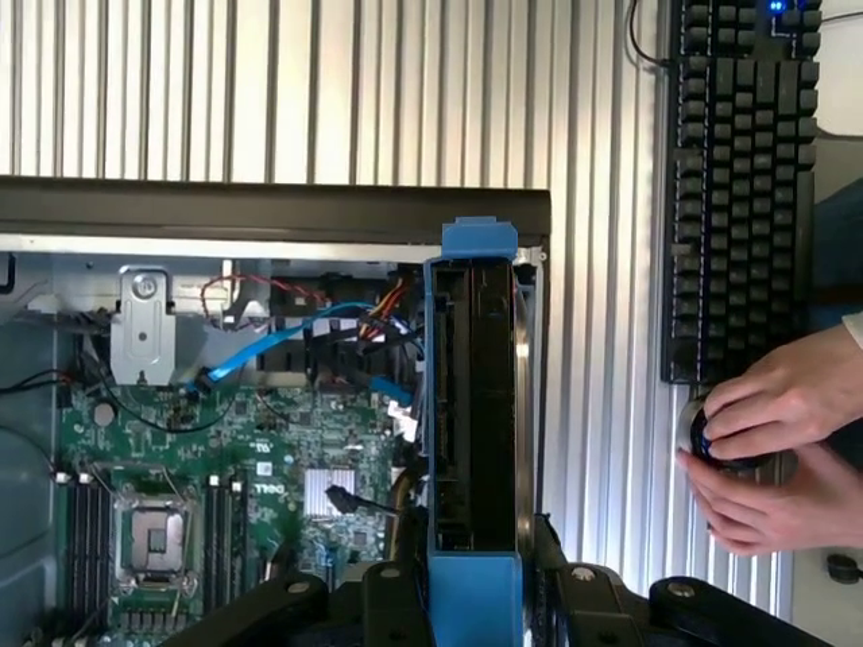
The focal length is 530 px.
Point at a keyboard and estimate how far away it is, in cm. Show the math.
Position in the image: (745, 70)
Opposite edges: (667, 190), (813, 194)
Apparent span = √((813 − 667)² + (194 − 190)²) = 146 px
Real span ≈ 12.4 cm
Depth = focal length × real span ÷ apparent span = 530 × 12.4 ÷ 146 = 45.0 cm
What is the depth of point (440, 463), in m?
0.12
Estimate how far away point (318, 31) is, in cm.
49.6
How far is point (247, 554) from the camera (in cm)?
47.9
